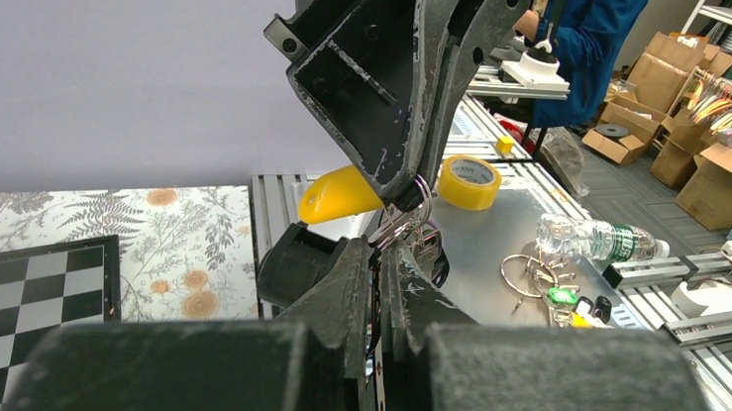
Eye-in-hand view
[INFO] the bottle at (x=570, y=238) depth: 66 centimeters
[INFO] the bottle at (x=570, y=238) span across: 6 centimeters
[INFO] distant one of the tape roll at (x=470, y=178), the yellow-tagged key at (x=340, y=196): the tape roll
